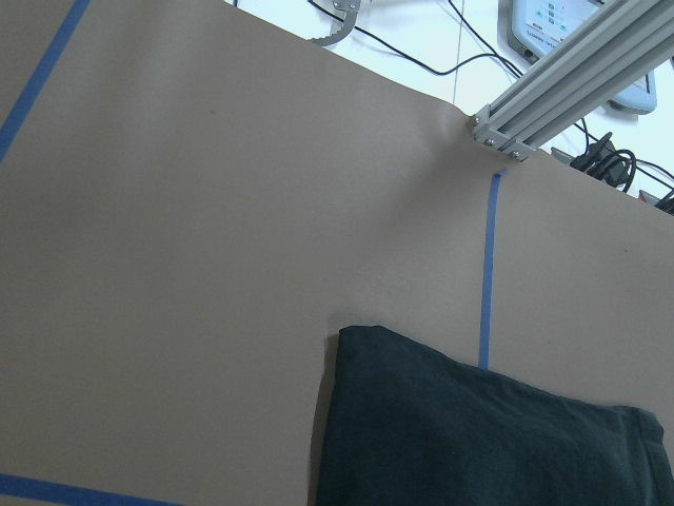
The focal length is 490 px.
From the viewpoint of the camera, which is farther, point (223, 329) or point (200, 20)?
point (200, 20)

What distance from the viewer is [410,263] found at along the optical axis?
426 millimetres

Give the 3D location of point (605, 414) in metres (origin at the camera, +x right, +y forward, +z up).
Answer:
(0.245, 0.448, -0.146)

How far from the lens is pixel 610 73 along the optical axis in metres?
0.398

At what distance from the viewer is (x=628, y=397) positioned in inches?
18.54

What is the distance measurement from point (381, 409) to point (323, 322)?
3.06 inches

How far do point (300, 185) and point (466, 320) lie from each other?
0.610 feet

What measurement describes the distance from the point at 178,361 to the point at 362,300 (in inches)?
5.83

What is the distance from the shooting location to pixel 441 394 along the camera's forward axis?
388 millimetres

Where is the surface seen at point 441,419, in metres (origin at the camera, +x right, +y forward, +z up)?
(0.081, 0.380, -0.126)

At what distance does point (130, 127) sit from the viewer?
1.202ft

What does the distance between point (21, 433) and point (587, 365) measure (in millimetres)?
459

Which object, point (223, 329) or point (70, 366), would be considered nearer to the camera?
point (70, 366)

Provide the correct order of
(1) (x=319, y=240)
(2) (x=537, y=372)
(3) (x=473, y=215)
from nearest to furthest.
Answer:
1. (1) (x=319, y=240)
2. (2) (x=537, y=372)
3. (3) (x=473, y=215)

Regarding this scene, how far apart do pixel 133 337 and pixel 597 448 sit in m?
0.394

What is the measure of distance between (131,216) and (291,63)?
0.673 feet

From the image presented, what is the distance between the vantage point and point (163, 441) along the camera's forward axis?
0.308 meters

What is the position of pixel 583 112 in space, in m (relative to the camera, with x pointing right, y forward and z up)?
(0.223, 0.443, 0.130)

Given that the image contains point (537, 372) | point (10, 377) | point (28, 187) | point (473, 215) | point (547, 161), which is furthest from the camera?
point (547, 161)

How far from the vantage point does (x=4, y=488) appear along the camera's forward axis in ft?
0.886

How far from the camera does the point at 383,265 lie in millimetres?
415

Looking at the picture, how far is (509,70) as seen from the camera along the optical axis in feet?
2.426

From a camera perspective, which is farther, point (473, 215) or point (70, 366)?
point (473, 215)
